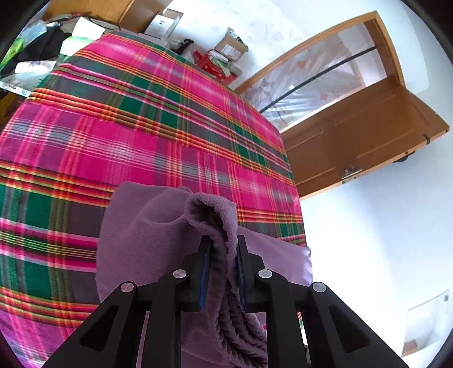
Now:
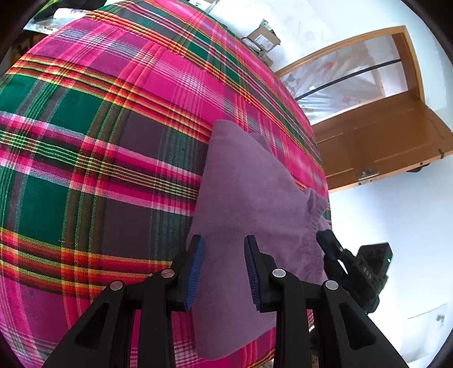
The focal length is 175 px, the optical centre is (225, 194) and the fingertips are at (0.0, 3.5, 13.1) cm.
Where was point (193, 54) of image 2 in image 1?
[124, 113]
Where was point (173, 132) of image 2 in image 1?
[105, 211]
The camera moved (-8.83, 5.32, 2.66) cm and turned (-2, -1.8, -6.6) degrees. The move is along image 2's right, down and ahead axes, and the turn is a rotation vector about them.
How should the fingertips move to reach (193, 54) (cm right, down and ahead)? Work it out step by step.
In image 1: (124, 113)
Lens distortion: too large to triangulate
Estimated depth ≈ 19.4 cm
Right of the camera ≈ -4.8 cm
Down from the camera ≈ -20.6 cm
From the fingertips = (right, down, depth) − fingertips = (-4.8, -20.6, 19.4) − (0.0, 3.5, 13.1) = (-4.8, -24.1, 6.3) cm
Would the fingertips close on that exact spot? no
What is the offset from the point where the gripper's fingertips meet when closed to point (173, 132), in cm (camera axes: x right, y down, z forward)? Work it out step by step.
In image 1: (105, 211)
Lens distortion: too large to triangulate
Estimated depth ≈ 14.6 cm
Right of the camera ≈ -4.7 cm
Down from the camera ≈ -5.5 cm
From the fingertips = (right, down, depth) − fingertips = (-4.7, -5.5, 14.6) − (0.0, 3.5, 13.1) = (-4.7, -9.0, 1.5) cm
Would the fingertips close on that exact spot? no
